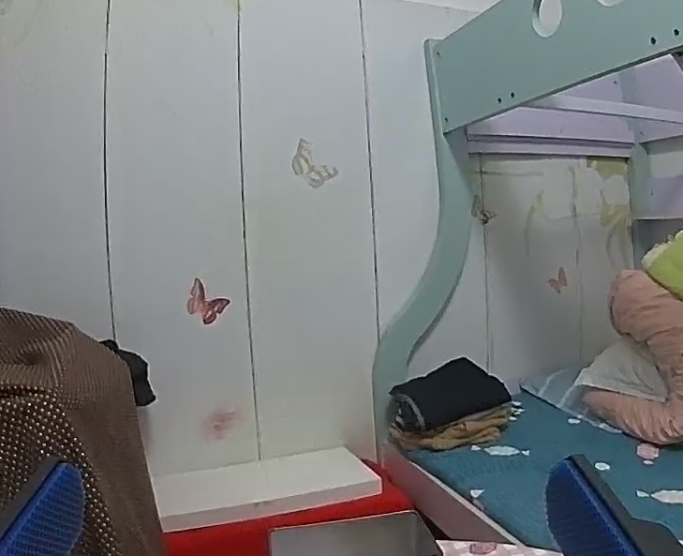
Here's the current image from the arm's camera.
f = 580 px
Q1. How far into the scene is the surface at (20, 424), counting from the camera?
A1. 79 centimeters

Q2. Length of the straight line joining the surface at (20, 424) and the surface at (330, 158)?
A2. 125 centimeters

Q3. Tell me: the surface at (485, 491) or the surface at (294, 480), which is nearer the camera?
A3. The surface at (485, 491)

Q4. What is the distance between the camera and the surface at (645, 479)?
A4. 123 centimeters

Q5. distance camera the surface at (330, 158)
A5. 179 centimeters

